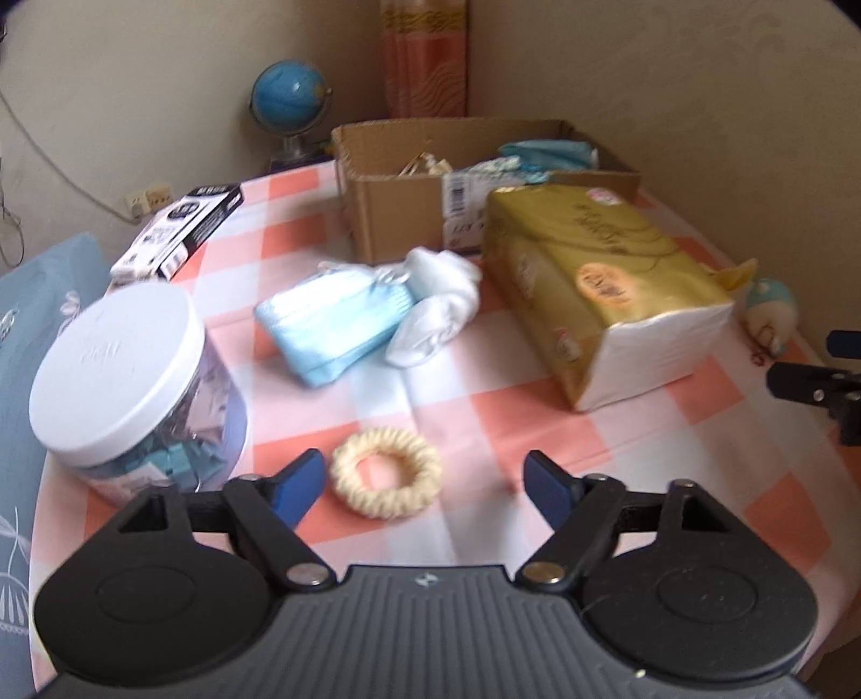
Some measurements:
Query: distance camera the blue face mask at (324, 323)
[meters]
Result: 0.192 m
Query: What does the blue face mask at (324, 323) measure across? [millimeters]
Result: 48 mm
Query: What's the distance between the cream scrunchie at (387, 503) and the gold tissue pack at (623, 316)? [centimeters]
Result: 12.2 cm
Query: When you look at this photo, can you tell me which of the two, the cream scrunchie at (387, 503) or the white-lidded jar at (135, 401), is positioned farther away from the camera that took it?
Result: the cream scrunchie
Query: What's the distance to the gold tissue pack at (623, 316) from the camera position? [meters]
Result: 0.152 m
